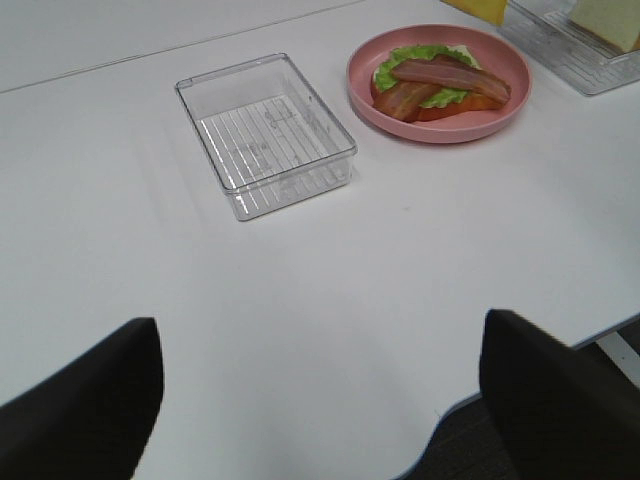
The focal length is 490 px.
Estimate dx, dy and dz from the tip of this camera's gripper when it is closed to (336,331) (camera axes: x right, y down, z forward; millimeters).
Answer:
(14, 58, 268)

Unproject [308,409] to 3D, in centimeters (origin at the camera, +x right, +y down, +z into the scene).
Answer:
(-0.7, 13.5, 35.0)

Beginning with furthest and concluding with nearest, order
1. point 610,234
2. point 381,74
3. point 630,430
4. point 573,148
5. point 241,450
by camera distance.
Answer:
point 381,74
point 573,148
point 610,234
point 241,450
point 630,430

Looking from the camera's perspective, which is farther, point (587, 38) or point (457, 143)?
point (587, 38)

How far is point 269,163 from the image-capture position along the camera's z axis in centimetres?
52.2

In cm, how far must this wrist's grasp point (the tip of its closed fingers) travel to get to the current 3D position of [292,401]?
25.4

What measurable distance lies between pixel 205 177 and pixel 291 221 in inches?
4.36

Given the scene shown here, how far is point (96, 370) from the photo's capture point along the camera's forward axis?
9.1cm

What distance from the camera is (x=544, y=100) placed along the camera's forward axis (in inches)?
22.58

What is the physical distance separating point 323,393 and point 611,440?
303mm

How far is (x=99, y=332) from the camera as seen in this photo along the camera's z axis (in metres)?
0.397

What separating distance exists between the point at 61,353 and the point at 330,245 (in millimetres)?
233

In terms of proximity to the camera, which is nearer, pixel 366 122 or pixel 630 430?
pixel 630 430

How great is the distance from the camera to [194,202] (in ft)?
1.600

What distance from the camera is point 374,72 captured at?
1.941ft

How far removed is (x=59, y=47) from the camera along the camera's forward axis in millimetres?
692

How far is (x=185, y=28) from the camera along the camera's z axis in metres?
0.715

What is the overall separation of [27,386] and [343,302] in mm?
246

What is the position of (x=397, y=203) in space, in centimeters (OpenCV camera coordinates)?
(7.7, -1.4, 47.6)

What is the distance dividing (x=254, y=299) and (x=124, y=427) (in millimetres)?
314

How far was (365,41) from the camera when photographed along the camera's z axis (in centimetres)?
61.3

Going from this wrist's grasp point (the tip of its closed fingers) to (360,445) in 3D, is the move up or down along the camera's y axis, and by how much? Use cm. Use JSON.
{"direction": "down", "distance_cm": 12.1}

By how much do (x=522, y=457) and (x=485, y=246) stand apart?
0.354 metres

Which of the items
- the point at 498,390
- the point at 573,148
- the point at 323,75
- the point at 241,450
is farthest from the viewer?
the point at 323,75

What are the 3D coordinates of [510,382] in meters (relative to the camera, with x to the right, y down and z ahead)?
(0.041, 0.035, 0.105)

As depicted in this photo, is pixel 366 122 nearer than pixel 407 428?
No

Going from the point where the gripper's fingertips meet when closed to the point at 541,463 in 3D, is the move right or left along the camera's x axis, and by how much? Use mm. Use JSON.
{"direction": "right", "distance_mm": 42}
